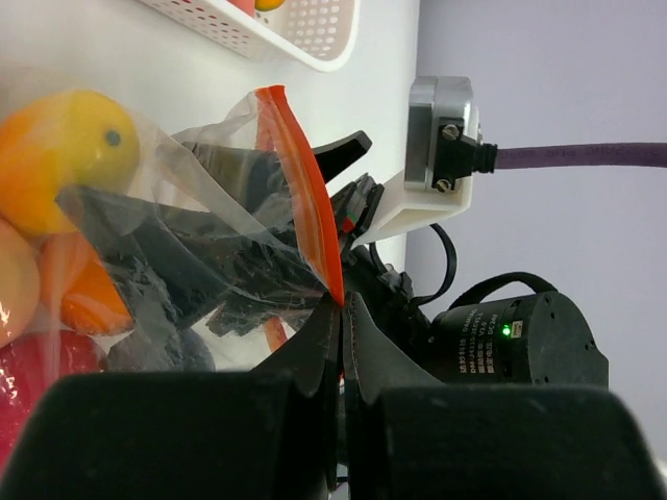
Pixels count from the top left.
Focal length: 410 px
Between pixel (541, 35) and pixel (179, 51), what's the distance in centimetres? A rough figure will do. Leave out the unit. 62
Looking at this photo, what's the depth of pixel (179, 51) in centimetres? A rough figure will do. Leave out the unit. 34
Work out how much farther pixel (337, 114) lies from the camera than pixel (412, 317) does. (in centimetres) A rough figure will do. Leave out the unit. 34
Distance, pixel (412, 317) to pixel (282, 223) in centimetres? A rough figure will do. Leave out the unit. 9
